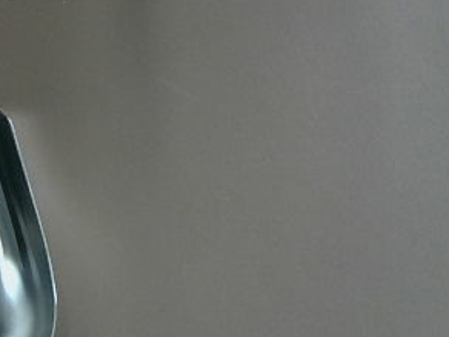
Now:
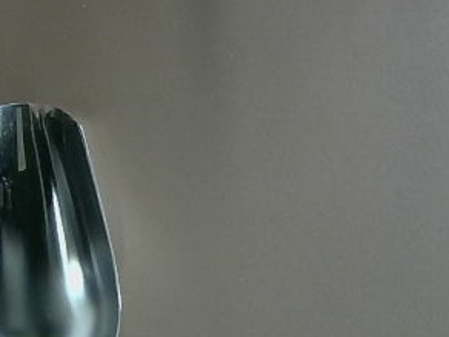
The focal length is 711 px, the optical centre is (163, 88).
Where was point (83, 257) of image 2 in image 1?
[19, 254]
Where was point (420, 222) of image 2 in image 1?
[363, 198]
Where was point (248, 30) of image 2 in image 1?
[180, 13]
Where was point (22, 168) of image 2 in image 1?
out of view
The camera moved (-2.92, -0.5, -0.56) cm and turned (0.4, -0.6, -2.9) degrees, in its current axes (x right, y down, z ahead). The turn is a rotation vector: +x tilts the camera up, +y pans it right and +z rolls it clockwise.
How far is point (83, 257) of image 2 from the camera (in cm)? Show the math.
Same point in image 1: (19, 254)
Lens distortion: small
Corrected for the turn = (19, 254) rotated by (-0.4, 0.6, 2.9) degrees = (18, 252)
Parallax in x = 18 − 83 = -65 px
Pixels from centre = 18 − 163 = -145 px
Depth = (focal length × move right − pixels from centre × move ahead) ÷ parallax = (711 × (-2.92) − (-145) × (-0.56)) ÷ (-65) = (-2076.12 − 81.2) ÷ (-65) = -2157.32 ÷ (-65) = 33.2 cm
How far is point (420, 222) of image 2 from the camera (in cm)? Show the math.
Same point in image 1: (363, 198)
Lens distortion: small
Corrected for the turn = (363, 198) rotated by (-0.4, 0.6, 2.9) degrees = (365, 214)
Parallax in x = 365 − 420 = -55 px
Pixels from centre = 365 − 163 = 202 px
Depth = (focal length × move right − pixels from centre × move ahead) ÷ parallax = (711 × (-2.92) − 202 × (-0.56)) ÷ (-55) = (-2076.12 − (-113.12)) ÷ (-55) = -1963 ÷ (-55) = 35.7 cm
